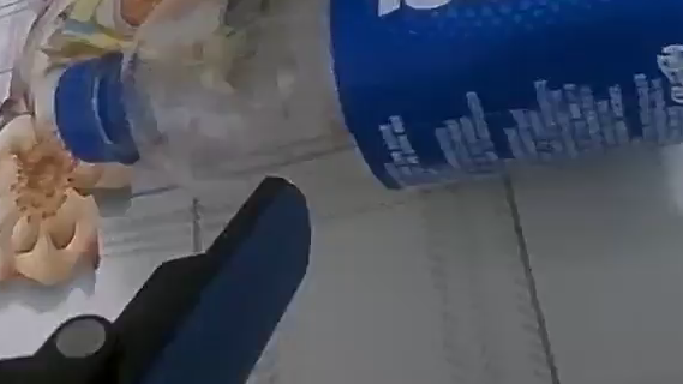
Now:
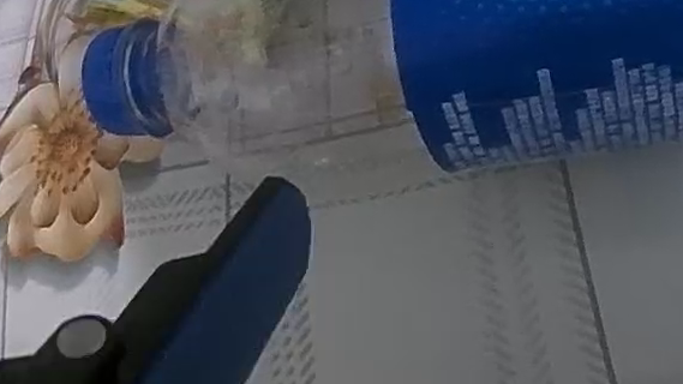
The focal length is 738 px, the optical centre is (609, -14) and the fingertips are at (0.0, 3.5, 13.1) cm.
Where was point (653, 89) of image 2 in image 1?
[576, 108]
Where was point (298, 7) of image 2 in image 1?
[254, 37]
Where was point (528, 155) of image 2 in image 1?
[468, 173]
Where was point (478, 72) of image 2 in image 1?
[414, 96]
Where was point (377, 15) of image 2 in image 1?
[322, 44]
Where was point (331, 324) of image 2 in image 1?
[295, 338]
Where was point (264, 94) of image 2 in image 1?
[221, 121]
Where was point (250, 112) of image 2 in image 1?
[211, 138]
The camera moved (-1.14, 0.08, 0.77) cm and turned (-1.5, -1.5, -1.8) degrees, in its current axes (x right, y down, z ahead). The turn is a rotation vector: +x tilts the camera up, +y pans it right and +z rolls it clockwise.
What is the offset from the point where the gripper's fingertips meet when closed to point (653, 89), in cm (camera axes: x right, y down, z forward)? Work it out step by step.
In image 1: (576, 108)
Lens distortion: small
With the camera's turn undone = (576, 108) rotated by (1.5, 1.5, 1.8) degrees = (592, 87)
Shift in x = 592 − 653 = -61 px
Pixels from centre = 592 − 609 = -17 px
Depth = (focal length × move right − pixels from centre × move ahead) ÷ shift = (738 × (-1.14) − (-17) × 0.77) ÷ (-61) = (-841.32 − (-13.09)) ÷ (-61) = -828.23 ÷ (-61) = 13.6 cm
Right of the camera = (x − centre x) × depth ÷ focal length = (653 − 609) × 13.6 ÷ 738 = 0.8 cm
Down from the camera = (y − centre y) × depth ÷ focal length = (89 − (-14)) × 13.6 ÷ 738 = 1.9 cm
From the fingertips = (right, down, depth) − fingertips = (0.8, 1.9, 13.6) − (0.0, 3.5, 13.1) = (0.8, -1.6, 0.5) cm
Would the fingertips close on that exact spot? maybe
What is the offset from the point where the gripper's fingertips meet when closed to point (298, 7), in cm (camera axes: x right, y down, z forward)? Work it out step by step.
In image 1: (254, 37)
Lens distortion: too large to triangulate
Depth ≈ 14.4 cm
Right of the camera ≈ -6.5 cm
Down from the camera ≈ 0.4 cm
From the fingertips = (right, down, depth) − fingertips = (-6.5, 0.4, 14.4) − (0.0, 3.5, 13.1) = (-6.5, -3.1, 1.3) cm
Would the fingertips close on that exact spot? no
